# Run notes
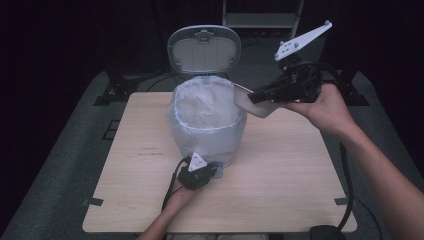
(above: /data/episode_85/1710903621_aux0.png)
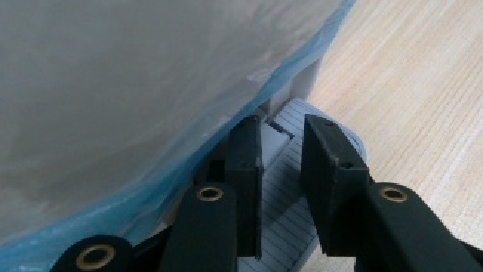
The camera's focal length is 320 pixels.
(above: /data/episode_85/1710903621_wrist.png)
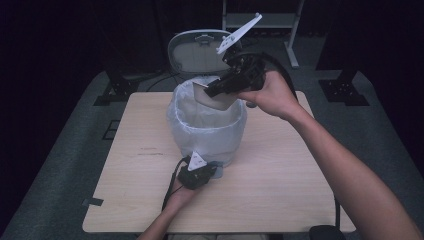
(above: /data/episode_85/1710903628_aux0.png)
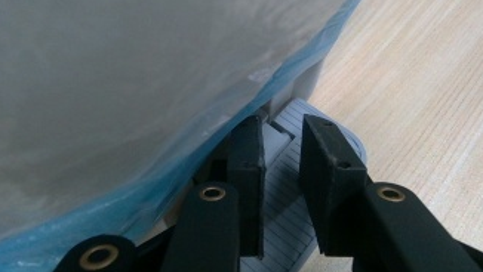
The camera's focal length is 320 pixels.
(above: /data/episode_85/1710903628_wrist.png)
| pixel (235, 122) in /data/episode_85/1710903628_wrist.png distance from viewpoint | 9.0 cm |
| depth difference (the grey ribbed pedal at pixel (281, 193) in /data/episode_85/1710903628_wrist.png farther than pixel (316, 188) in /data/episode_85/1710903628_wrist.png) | 2.4 cm |
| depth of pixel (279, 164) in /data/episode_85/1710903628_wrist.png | 10.8 cm |
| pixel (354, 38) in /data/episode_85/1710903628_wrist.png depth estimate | 17.4 cm |
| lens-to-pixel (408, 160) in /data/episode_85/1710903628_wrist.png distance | 13.0 cm |
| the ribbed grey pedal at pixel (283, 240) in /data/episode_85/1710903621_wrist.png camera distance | 10.8 cm |
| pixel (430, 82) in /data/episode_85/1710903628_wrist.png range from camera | 15.5 cm |
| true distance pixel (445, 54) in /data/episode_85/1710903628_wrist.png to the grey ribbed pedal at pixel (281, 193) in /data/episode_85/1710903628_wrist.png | 13.2 cm |
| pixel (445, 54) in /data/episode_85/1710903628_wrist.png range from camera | 16.6 cm |
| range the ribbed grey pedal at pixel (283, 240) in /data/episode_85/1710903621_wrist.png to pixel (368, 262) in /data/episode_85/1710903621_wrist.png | 4.8 cm |
